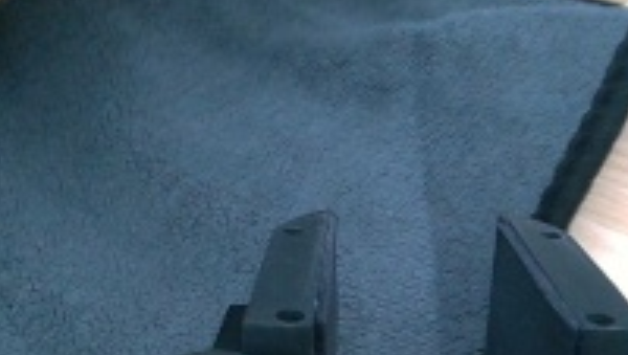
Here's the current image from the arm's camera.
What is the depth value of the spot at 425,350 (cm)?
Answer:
14.6
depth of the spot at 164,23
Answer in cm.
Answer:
22.9
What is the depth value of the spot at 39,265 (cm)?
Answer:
17.1
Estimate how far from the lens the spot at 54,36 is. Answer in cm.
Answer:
22.4
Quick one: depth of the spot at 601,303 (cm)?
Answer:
7.6
